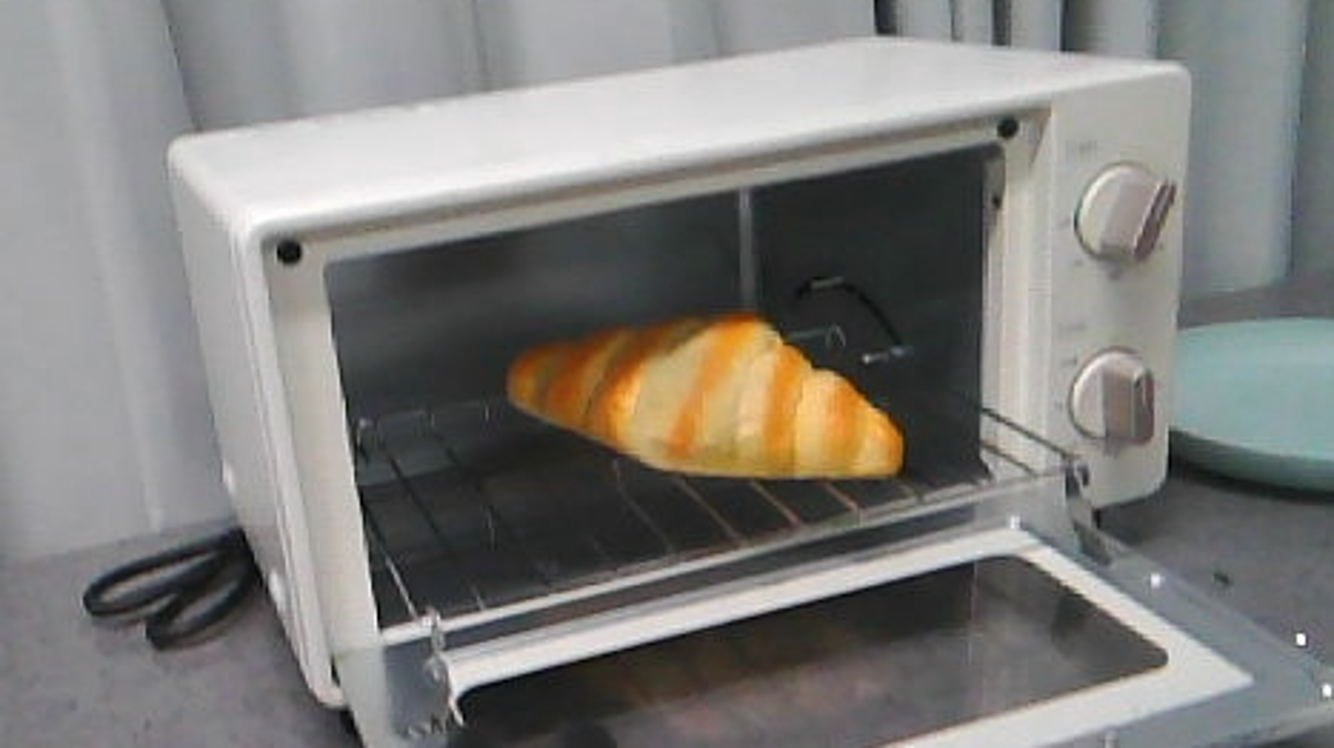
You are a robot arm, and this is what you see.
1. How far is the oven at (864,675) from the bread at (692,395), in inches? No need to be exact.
5 in or so.
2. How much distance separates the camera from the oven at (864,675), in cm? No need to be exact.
52 cm or so.
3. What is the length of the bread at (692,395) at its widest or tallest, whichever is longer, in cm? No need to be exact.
I'd guess 14 cm.
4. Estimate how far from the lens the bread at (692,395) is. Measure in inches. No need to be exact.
Roughly 20 in.
